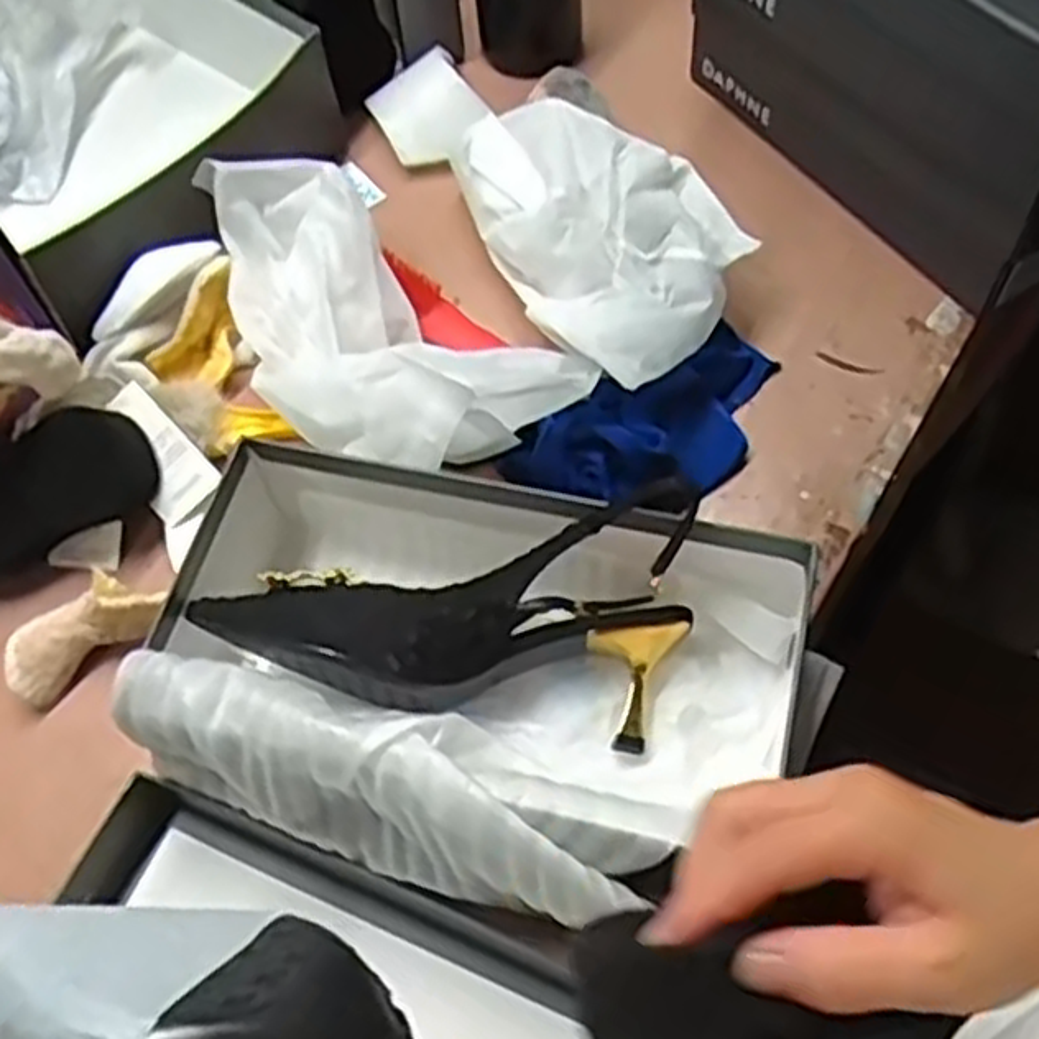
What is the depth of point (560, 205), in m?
0.667
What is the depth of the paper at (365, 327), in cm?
61.7
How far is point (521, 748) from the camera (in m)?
0.474
